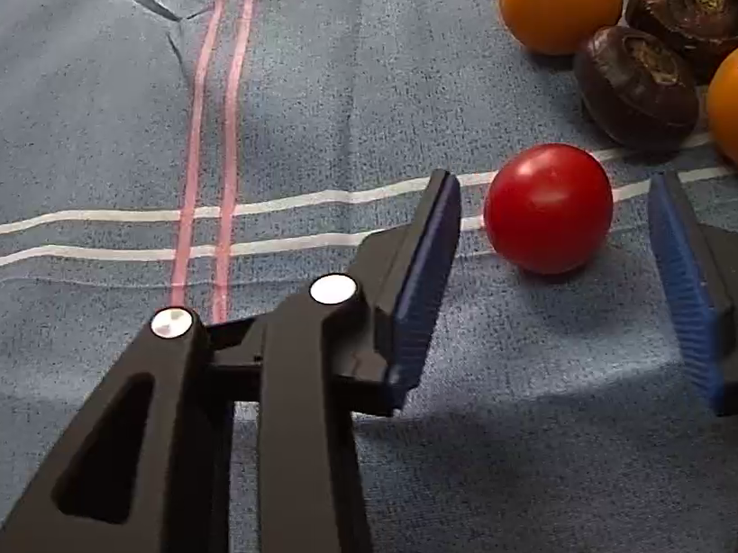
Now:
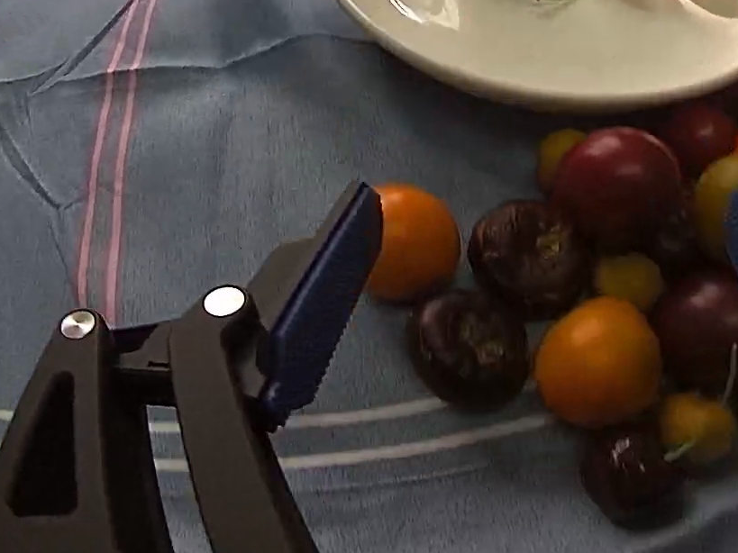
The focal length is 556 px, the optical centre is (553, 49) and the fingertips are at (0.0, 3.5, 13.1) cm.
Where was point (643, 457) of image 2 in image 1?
out of view
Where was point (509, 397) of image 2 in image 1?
[679, 148]
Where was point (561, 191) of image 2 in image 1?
out of view
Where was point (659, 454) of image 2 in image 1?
out of view
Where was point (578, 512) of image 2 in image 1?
out of view
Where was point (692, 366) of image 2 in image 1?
out of view
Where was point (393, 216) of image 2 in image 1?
out of view
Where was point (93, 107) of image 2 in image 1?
out of view
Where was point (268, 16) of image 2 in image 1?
out of view
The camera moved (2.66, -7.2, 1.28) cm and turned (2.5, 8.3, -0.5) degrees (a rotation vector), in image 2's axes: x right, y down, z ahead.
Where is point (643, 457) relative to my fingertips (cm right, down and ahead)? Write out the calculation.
In image 1: out of view, so can't triangulate
Depth by eye ≈ 11.9 cm
Right of the camera ≈ 2.4 cm
Down from the camera ≈ 11.0 cm
From the fingertips = (right, down, depth) - fingertips = (2.4, 11.0, 11.9) - (0.0, 3.5, 13.1) = (2.4, 7.5, -1.2) cm
If I closed now, would that point be between the fingertips? no
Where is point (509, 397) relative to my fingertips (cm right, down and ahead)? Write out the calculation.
In image 1: (679, 148)
Lens distortion: too large to triangulate
Depth by eye ≈ 14.0 cm
Right of the camera ≈ -1.3 cm
Down from the camera ≈ 10.3 cm
From the fingertips = (right, down, depth) - fingertips = (-1.3, 10.3, 14.0) - (0.0, 3.5, 13.1) = (-1.3, 6.8, 0.9) cm
If I closed now, would that point be between the fingertips? no
